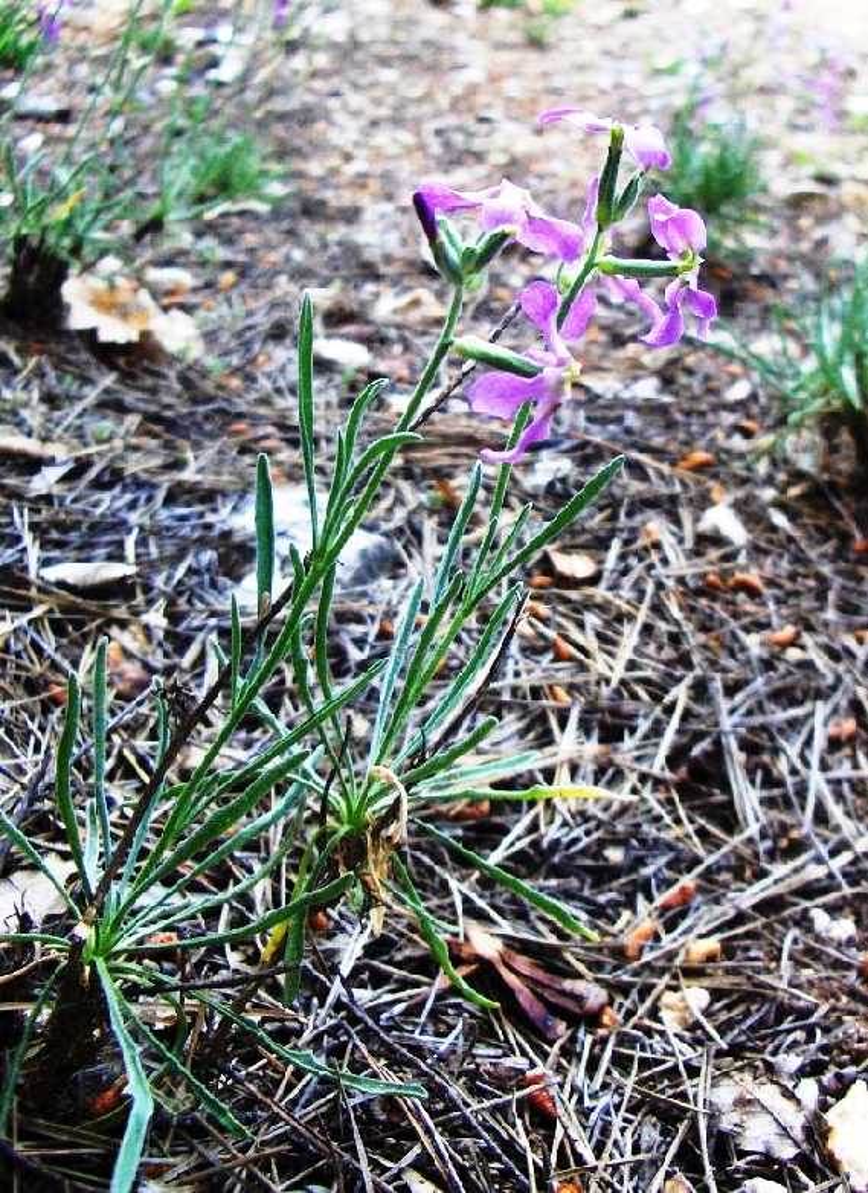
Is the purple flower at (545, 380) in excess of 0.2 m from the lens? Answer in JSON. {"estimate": true}
